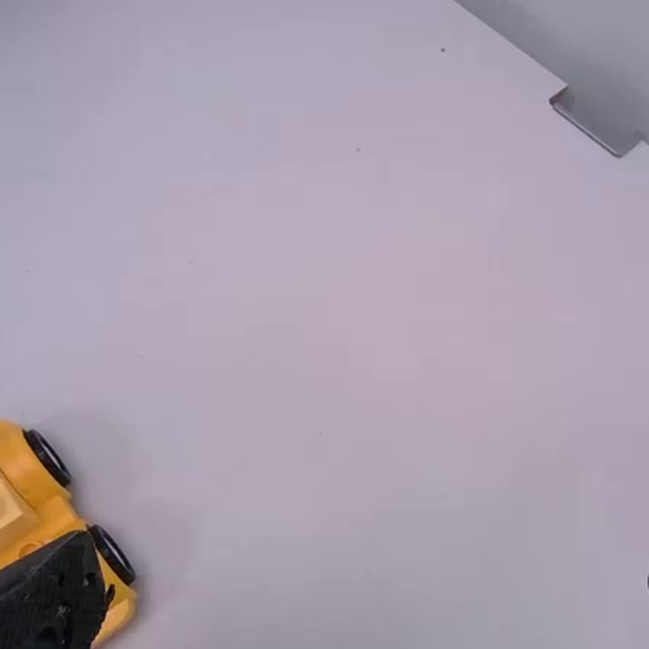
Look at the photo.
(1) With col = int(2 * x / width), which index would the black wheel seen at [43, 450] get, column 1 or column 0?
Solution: column 0
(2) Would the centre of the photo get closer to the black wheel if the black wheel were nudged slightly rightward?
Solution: yes
